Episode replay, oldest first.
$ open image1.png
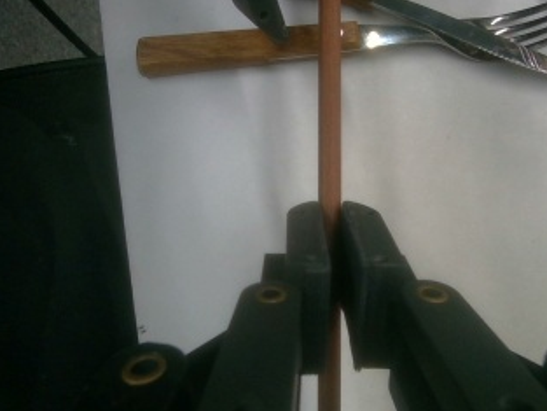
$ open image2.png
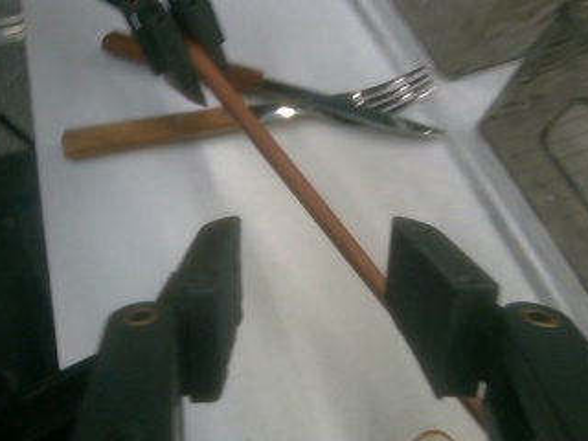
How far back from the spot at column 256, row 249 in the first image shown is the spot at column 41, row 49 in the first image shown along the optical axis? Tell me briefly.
Roughly 75.2 centimeters.
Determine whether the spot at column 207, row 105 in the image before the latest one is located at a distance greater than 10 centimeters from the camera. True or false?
True
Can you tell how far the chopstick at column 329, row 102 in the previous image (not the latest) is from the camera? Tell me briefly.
About 9.6 centimeters from the camera.
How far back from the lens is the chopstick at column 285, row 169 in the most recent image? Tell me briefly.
Depth: 15.0 centimeters.
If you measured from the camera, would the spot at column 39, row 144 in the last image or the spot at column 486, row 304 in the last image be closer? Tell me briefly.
The spot at column 486, row 304 in the last image.
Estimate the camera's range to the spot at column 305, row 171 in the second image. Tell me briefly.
Its depth is about 21.5 centimeters.
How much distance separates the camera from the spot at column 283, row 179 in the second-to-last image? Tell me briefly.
Approximately 16.1 centimeters.
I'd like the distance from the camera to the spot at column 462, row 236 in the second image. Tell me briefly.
Estimated at 20.6 centimeters.
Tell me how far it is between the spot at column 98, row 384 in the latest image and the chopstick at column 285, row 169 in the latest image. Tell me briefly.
Looks like 10.8 centimeters.
